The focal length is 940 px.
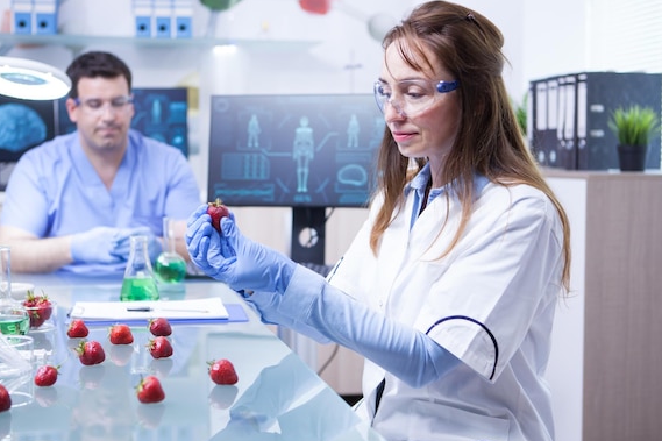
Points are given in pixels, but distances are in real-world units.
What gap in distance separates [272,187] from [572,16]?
1820mm

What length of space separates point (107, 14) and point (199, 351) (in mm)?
3164

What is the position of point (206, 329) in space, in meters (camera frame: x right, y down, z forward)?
(-0.25, 0.22, 1.86)

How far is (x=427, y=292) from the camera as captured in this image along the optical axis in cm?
164

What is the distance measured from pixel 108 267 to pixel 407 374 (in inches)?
63.6

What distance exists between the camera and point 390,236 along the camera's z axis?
6.09 feet

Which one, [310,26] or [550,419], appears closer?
[550,419]

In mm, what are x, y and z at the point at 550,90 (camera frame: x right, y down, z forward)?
(779, -461, 3329)

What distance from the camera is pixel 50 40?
430 centimetres

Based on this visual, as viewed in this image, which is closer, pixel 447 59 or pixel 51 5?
pixel 447 59

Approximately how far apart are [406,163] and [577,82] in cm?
142

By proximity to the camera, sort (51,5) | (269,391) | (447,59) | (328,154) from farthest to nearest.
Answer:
1. (51,5)
2. (328,154)
3. (447,59)
4. (269,391)

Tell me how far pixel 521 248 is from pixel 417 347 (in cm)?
24

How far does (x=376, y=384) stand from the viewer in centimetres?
174

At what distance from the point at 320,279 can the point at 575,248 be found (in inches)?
65.1

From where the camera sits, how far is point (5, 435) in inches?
45.8

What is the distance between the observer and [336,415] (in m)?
1.27

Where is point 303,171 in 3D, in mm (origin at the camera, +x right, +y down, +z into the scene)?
(-84, -146, 2800)

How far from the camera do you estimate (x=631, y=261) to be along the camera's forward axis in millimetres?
2903

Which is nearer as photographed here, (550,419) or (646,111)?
(550,419)

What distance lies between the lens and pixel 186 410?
4.18 ft

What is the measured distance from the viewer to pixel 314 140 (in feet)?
9.17

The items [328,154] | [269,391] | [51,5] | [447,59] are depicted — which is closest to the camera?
[269,391]
